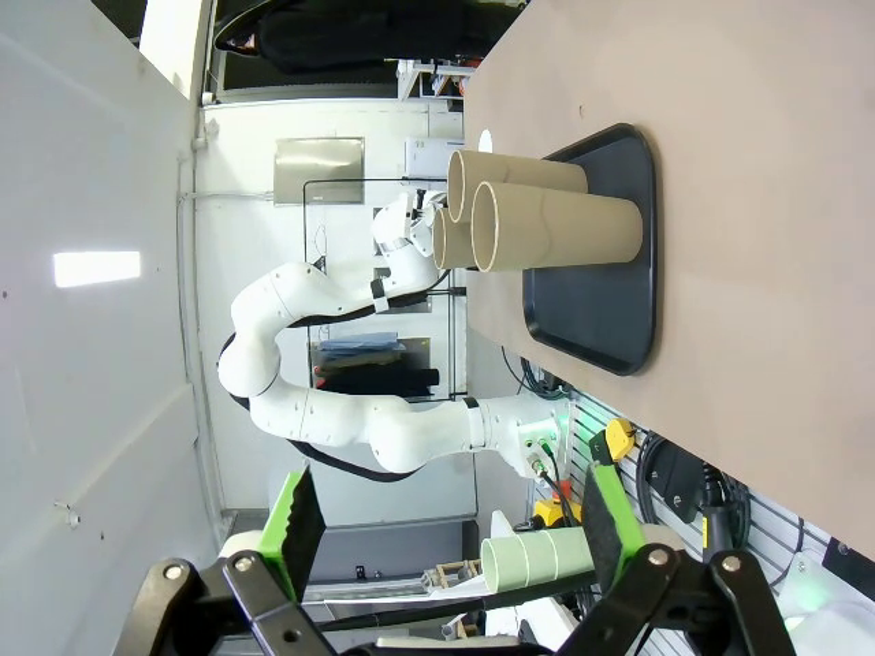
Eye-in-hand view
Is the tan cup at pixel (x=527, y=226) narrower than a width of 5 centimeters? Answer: No
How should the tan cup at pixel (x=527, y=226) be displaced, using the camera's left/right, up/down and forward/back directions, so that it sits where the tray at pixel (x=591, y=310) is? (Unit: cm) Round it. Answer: right: 10; down: 7; forward: 15
